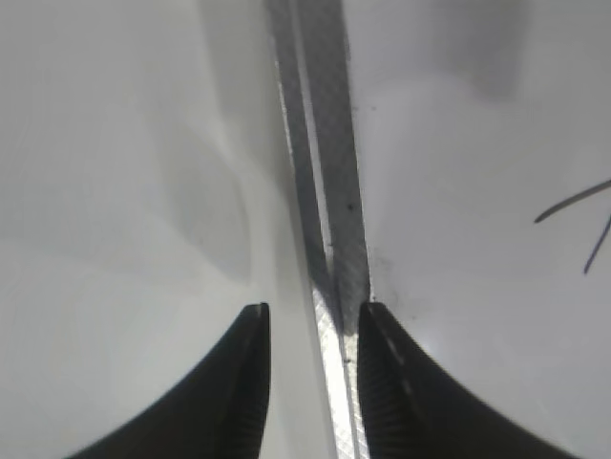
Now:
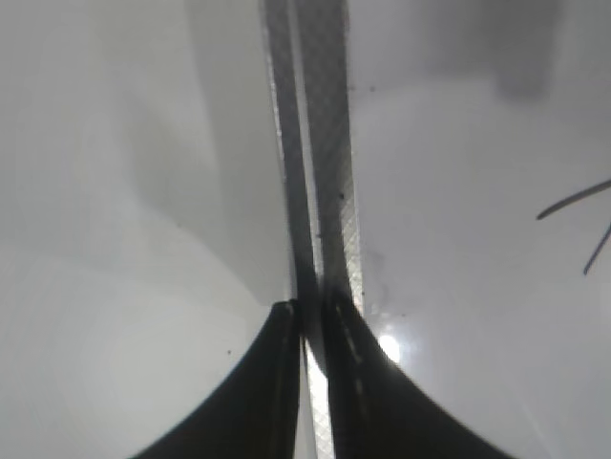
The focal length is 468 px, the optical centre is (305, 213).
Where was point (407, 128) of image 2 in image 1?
[417, 150]
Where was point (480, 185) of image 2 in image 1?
[488, 202]
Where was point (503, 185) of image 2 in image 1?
[509, 202]
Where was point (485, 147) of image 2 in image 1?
[490, 167]
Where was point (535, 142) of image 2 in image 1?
[537, 162]
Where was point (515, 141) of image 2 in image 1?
[518, 160]
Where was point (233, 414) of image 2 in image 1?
on the gripper
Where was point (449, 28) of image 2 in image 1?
[452, 61]
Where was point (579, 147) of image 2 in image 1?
[579, 165]
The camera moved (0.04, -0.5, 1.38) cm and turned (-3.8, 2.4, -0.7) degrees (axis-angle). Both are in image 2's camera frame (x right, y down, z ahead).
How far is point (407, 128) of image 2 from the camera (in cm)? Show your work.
In image 1: (417, 150)
Lens distortion: small
With the camera's turn undone = (417, 150) rotated by (3.8, -2.4, 0.7) degrees = (399, 120)
Parallax in x = 399 − 407 = -8 px, too small to triangulate
Estimated depth ≈ 13.6 cm
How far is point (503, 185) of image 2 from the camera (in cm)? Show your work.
In image 1: (509, 202)
Lens distortion: small
With the camera's turn undone = (509, 202) rotated by (3.8, -2.4, 0.7) degrees = (487, 174)
Parallax in x = 487 − 503 = -16 px
Pixels from centre = 487 − 305 = 182 px
Depth = (focal length × move right − pixels from centre × move ahead) ÷ parallax = (468 × 0.04 − 182 × 1.38) ÷ (-16) = (18.72 − 251.16) ÷ (-16) = -232.44 ÷ (-16) = 14.5 cm
